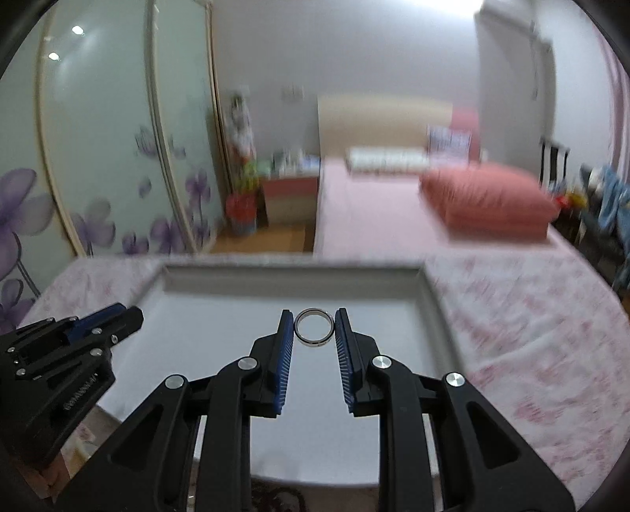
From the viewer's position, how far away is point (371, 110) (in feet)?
5.55

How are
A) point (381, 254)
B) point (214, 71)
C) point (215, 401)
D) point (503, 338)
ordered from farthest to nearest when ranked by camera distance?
point (214, 71)
point (381, 254)
point (503, 338)
point (215, 401)

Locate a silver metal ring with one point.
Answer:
(314,328)

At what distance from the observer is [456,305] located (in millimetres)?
236

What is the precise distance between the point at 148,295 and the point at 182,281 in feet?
0.17

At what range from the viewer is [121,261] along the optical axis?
0.37 meters

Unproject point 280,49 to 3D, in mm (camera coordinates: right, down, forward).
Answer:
(-285, -1737, 1475)

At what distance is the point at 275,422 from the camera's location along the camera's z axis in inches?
5.95

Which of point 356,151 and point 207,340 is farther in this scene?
point 356,151

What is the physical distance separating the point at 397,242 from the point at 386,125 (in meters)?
1.33

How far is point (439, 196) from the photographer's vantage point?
3.553ft

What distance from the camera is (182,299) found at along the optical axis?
27.1 cm

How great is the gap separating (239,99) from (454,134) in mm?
1831

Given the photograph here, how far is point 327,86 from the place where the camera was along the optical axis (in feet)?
5.44

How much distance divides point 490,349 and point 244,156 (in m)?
2.03

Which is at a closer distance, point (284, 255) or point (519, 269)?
point (519, 269)

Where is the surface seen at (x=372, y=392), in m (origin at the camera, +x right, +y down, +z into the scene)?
(0.018, 0.043, 0.066)

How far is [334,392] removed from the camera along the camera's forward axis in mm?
172

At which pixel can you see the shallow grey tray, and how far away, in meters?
(299, 276), 0.270 meters
